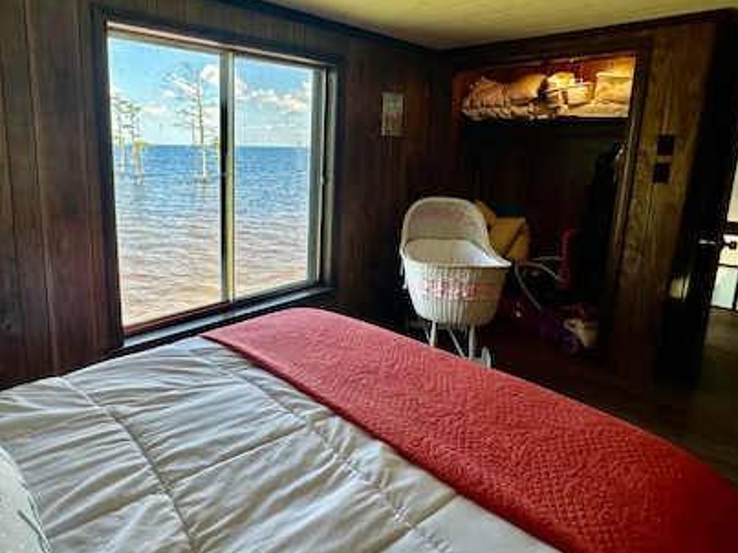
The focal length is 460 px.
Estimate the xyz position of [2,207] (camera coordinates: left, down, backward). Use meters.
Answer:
(1.42, -0.26, -1.55)

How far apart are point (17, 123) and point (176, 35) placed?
0.85m

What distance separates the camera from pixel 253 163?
8.57 feet

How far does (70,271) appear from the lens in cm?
181

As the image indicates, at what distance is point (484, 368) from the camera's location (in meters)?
1.53

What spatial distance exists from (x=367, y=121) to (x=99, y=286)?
2018 millimetres

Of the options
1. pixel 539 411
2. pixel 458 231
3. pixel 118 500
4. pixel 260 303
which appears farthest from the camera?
pixel 458 231

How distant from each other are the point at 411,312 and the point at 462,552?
292cm

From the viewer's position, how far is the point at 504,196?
4.26 m

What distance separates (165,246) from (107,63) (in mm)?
969

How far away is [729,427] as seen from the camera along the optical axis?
280 cm

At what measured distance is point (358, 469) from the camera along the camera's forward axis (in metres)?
1.06

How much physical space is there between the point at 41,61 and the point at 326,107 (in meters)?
1.71

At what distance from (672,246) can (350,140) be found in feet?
6.45

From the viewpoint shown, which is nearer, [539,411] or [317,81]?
[539,411]

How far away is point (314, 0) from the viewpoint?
2304mm

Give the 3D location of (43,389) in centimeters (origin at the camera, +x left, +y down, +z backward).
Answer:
(91, 31, -118)

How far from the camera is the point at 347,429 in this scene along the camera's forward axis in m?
1.18

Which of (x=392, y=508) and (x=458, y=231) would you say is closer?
(x=392, y=508)

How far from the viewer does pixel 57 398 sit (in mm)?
1156

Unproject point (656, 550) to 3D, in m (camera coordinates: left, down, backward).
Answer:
(-0.47, 0.46, -0.95)

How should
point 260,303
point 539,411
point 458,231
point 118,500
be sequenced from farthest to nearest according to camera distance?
point 458,231
point 260,303
point 539,411
point 118,500

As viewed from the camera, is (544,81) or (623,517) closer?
(623,517)
